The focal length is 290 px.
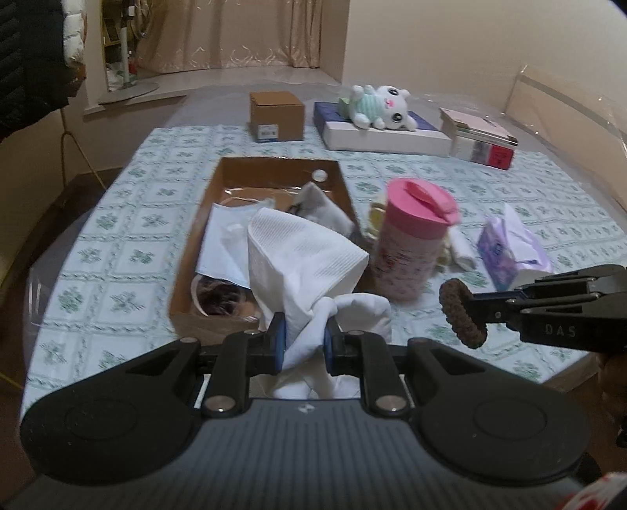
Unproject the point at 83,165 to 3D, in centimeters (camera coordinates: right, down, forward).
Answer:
(-136.6, -51.0, 136.1)

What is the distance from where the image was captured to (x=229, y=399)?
0.06 m

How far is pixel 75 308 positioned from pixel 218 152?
48.6 centimetres

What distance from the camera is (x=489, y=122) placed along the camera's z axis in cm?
80.0

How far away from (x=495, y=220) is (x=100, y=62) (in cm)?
205.8

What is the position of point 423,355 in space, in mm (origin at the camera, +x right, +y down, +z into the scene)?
(37, 34, 82)

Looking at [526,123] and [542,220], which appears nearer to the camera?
[542,220]

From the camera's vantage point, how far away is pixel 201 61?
1.77 m

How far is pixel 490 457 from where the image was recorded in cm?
3.6

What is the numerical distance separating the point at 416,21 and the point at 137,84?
172.1 centimetres

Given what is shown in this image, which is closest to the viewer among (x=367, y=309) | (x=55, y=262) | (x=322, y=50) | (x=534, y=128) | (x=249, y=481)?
(x=249, y=481)

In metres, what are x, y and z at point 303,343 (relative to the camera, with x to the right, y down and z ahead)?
(-0.001, 0.043, 0.129)

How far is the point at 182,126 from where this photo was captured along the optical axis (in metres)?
0.78

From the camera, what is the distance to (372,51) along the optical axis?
1.28m

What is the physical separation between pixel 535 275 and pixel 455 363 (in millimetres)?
394

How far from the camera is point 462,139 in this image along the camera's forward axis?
2.394 ft

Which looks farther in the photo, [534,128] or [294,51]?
[294,51]

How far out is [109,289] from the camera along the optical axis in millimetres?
337

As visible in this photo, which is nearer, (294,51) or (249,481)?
(249,481)

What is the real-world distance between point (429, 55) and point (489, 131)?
0.95m

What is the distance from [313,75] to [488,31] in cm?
121.0

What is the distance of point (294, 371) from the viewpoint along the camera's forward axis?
139 mm

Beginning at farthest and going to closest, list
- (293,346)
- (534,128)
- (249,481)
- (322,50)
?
(322,50), (534,128), (293,346), (249,481)
